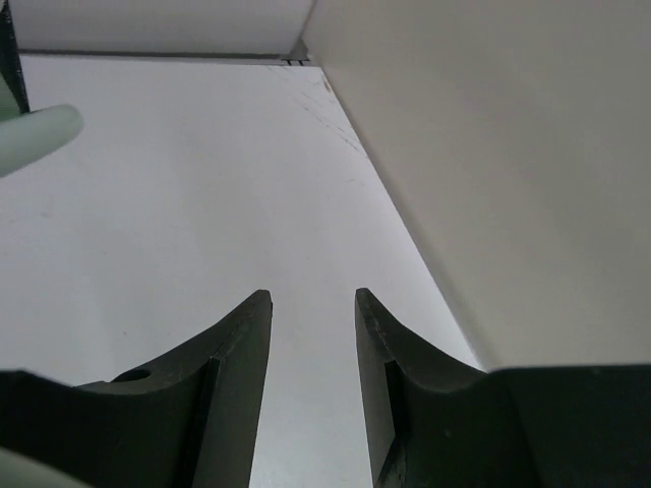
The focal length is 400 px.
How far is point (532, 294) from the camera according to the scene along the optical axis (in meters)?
0.569

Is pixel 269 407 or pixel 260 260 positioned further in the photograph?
pixel 260 260

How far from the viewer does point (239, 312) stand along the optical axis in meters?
0.116

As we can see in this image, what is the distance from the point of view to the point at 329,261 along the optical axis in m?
0.630

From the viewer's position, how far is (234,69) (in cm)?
75.7

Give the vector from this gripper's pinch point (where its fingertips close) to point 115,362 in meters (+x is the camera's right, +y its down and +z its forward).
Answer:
(-0.236, 0.112, 0.304)

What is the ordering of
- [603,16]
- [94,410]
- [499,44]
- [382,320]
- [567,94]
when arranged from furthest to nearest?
[499,44] → [567,94] → [603,16] → [382,320] → [94,410]

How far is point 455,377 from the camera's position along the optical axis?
0.070m

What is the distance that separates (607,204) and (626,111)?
103 mm

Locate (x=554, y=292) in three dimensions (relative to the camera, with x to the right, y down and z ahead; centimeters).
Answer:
(30.8, 6.1, 54.0)

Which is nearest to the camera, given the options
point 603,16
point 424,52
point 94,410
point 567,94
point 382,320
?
point 94,410

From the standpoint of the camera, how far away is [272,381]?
0.509 m

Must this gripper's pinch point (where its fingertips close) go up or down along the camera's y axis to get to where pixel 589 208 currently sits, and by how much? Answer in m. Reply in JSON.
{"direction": "up", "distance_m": 0.065}

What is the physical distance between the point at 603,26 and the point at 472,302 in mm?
410

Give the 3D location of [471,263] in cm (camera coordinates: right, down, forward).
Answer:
(23.2, 2.7, 64.8)

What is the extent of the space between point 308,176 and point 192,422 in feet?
2.145

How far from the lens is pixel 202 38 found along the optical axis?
0.794 m

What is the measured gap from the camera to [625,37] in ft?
1.353

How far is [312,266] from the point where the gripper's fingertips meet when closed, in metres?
0.466

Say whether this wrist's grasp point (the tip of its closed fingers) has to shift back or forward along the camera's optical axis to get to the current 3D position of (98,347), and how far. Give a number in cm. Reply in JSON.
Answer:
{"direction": "forward", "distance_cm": 30.5}

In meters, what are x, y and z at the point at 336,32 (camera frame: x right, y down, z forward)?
(0.017, -0.429, 0.797)

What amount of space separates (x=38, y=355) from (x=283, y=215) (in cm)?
36.2

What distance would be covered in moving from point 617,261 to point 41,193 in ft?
2.349

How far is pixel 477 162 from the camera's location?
1.952ft

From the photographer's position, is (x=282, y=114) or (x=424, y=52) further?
(x=282, y=114)

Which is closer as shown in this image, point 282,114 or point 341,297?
point 341,297

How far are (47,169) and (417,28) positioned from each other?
1.901ft
